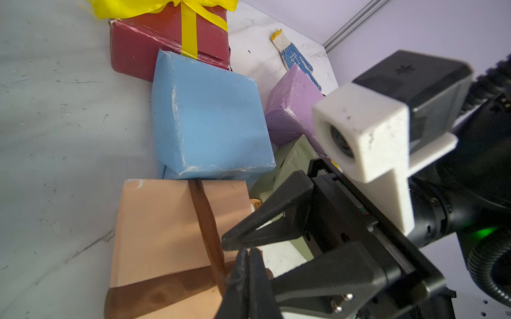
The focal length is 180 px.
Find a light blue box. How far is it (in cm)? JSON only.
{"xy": [211, 138], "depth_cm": 19.5}
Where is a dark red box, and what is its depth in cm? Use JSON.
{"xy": [148, 32], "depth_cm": 19.0}
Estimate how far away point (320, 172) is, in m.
0.157
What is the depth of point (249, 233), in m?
0.147
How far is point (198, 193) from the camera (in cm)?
17.9
